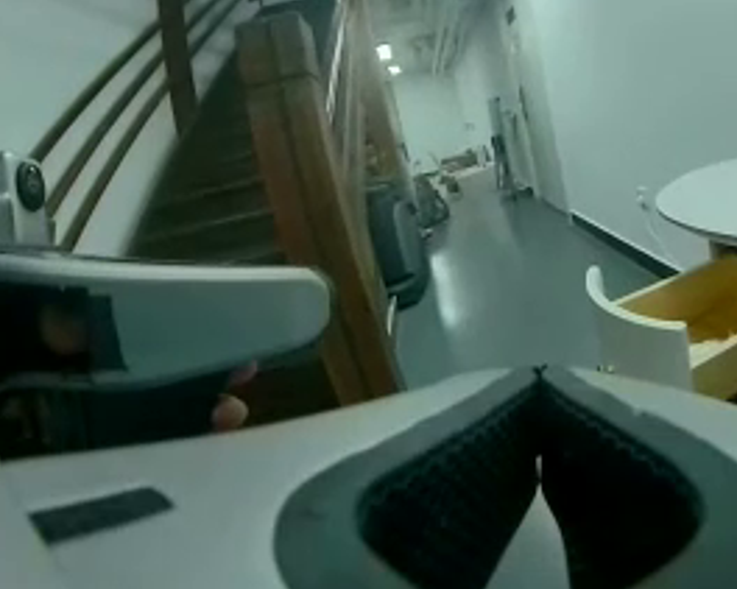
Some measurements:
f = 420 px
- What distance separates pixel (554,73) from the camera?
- 7.8ft.
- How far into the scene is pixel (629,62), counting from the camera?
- 4.5ft.
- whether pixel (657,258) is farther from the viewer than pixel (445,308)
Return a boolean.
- False
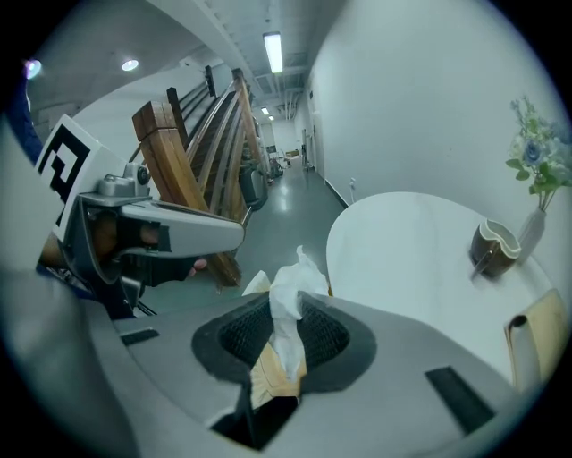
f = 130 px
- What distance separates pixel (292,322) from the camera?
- 0.3ft.
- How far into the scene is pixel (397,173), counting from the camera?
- 2.1ft.
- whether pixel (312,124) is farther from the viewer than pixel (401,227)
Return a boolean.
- True
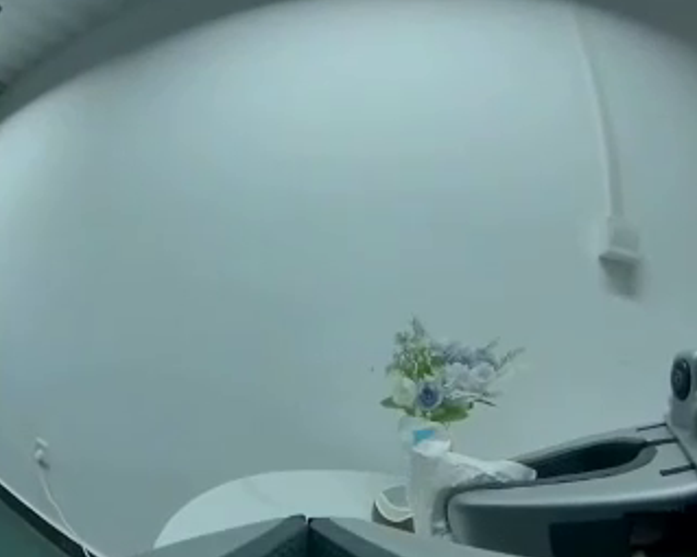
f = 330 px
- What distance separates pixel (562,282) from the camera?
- 2.3ft.
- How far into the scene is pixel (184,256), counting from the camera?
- 2.9ft.
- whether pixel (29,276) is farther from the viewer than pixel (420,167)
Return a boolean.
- True
